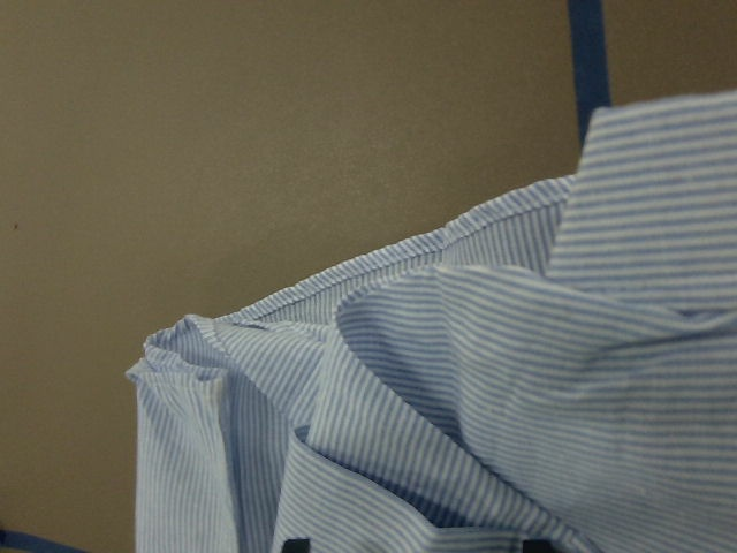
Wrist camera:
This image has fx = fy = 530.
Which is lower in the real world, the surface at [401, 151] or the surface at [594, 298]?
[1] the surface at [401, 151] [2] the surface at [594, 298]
[1] the surface at [401, 151]
